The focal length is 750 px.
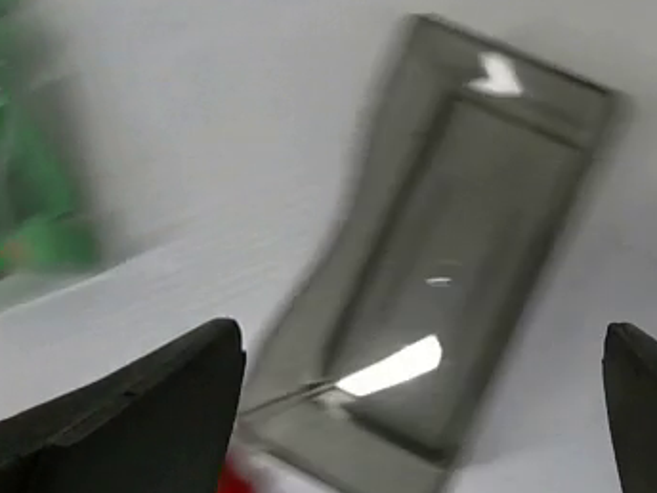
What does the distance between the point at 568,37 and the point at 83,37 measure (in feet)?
0.721

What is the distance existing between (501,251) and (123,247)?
168 millimetres

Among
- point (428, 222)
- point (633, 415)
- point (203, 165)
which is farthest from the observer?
point (203, 165)

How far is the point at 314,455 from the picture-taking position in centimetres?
28.0

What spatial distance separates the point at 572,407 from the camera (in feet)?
0.951

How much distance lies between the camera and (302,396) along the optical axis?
1.053ft

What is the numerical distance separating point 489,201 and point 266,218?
97mm

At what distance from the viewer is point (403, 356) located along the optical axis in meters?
0.311

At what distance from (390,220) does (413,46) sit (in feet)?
0.262

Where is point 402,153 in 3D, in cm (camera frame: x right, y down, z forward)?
(3.1, -3.9, 31.6)

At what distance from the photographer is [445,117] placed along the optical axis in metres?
0.311

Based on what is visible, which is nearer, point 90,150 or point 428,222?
point 428,222

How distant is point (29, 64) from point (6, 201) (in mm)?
84

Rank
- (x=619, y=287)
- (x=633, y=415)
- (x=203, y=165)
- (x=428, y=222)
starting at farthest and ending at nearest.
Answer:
(x=203, y=165) > (x=428, y=222) > (x=619, y=287) > (x=633, y=415)

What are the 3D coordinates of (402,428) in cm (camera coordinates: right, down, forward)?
(3.1, 7.5, 30.9)

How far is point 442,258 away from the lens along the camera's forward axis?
30.8 centimetres

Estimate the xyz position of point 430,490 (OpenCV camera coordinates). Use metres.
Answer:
(0.041, 0.099, 0.301)

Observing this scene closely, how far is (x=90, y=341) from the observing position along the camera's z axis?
35.3cm

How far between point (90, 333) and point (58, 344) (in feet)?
0.055

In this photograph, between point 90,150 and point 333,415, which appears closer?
point 333,415

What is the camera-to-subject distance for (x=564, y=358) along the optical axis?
29.2cm

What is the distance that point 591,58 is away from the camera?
0.295 meters
